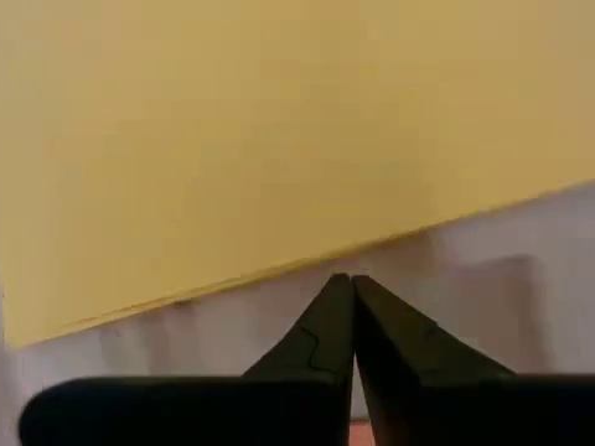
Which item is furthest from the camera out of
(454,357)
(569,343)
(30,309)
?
(30,309)

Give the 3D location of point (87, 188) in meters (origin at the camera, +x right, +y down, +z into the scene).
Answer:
(-0.069, -0.011, 0.136)

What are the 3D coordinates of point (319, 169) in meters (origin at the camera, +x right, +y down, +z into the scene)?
(0.007, -0.016, 0.120)

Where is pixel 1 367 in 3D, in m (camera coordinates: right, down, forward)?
(-0.104, 0.051, 0.147)

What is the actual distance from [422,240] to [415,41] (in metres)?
0.058

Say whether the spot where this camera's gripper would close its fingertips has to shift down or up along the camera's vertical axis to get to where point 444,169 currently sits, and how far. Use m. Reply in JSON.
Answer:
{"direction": "up", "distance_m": 0.034}

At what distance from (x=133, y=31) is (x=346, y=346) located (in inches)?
4.75

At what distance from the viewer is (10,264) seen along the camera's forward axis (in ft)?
0.470

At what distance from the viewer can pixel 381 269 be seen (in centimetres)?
12.0

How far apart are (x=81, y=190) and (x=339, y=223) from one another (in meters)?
0.086

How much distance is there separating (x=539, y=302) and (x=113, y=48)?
15.2 cm

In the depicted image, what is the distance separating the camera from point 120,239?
0.134 metres

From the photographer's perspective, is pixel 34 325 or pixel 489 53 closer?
pixel 489 53

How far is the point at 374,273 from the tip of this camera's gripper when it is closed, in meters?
0.014

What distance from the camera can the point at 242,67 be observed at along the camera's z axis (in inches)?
4.87

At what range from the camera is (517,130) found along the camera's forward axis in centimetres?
10.9

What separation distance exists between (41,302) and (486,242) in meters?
0.146

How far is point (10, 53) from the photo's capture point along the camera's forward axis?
0.140m

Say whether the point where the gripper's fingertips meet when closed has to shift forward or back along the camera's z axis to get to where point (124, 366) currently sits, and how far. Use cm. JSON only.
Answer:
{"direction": "forward", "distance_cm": 2.9}

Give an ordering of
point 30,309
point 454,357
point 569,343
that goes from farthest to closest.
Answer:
1. point 30,309
2. point 569,343
3. point 454,357

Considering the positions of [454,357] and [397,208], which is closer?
[454,357]

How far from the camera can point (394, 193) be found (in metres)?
0.116

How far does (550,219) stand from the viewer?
0.358 ft

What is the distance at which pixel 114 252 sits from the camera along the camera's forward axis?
0.134m

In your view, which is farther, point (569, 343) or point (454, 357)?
point (569, 343)

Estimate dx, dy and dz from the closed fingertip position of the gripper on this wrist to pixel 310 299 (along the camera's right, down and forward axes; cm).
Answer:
(-1.2, 0.5, 1.5)
